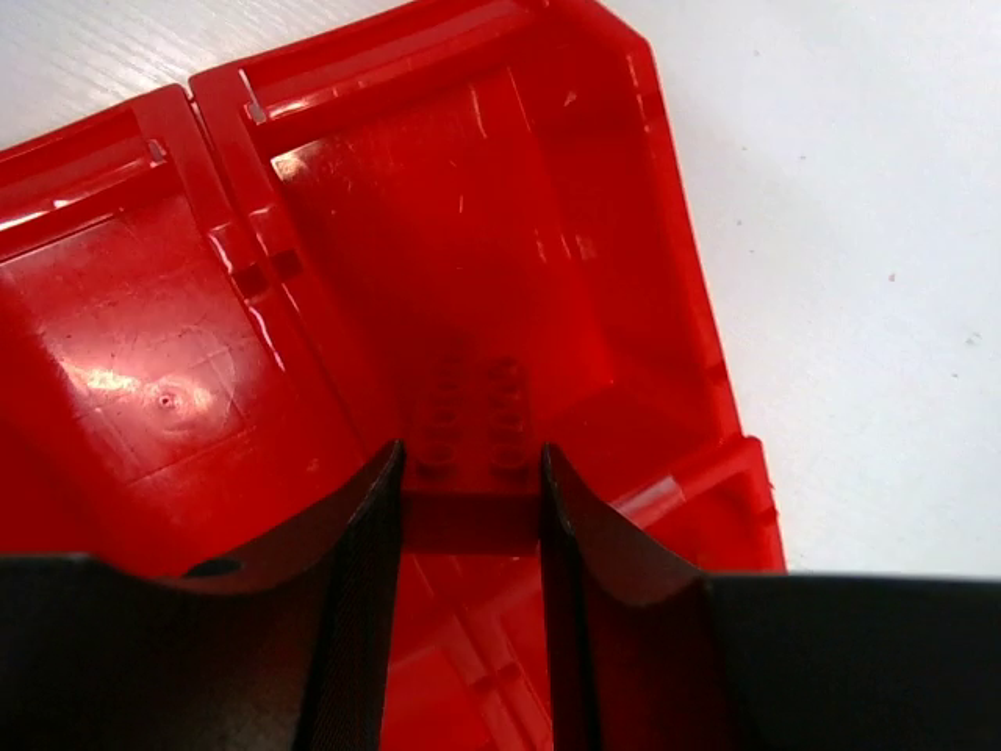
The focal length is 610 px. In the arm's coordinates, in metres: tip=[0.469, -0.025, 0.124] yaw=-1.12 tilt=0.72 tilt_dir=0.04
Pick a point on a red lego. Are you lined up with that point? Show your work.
Red lego: pixel (471, 427)
Spot straight below the gripper: (473, 452)
Gap right in the image ≈ -0.002 m
Gap up in the image ≈ 0.008 m
Image right, in the arm's axes = (cos(yaw), sin(yaw)) = (cos(-1.12), sin(-1.12)) = (0.436, -0.900)
Image up, in the arm's axes = (-sin(yaw), cos(yaw)) = (0.900, 0.436)
Move = gap right × image right + gap up × image up = -0.002 × (0.436, -0.900) + 0.008 × (0.900, 0.436) = (0.006, 0.005) m
New position = tip + move = (0.469, -0.025) + (0.006, 0.005) = (0.475, -0.020) m
Length of the move = √(0.006² + 0.005²) = 0.008 m
Lined up (within 0.02 m)? 0.008 < 0.02, so yes
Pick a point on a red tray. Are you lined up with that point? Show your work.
Red tray: pixel (158, 329)
Spot straight below the gripper: (473, 452)
Gap right in the image ≈ -0.087 m
Gap up in the image ≈ 0.019 m
Image right, in the arm's axes = (cos(yaw), sin(yaw)) = (cos(-1.12), sin(-1.12)) = (0.436, -0.900)
Image up, in the arm's axes = (-sin(yaw), cos(yaw)) = (0.900, 0.436)
Move = gap right × image right + gap up × image up = -0.087 × (0.436, -0.900) + 0.019 × (0.900, 0.436) = (-0.021, 0.087) m
New position = tip + move = (0.469, -0.025) + (-0.021, 0.087) = (0.448, 0.062) m
Length of the move = √((-0.021)² + 0.087²) = 0.089 m
Lined up (within 0.02 m)? 0.089 ≥ 0.02, so no
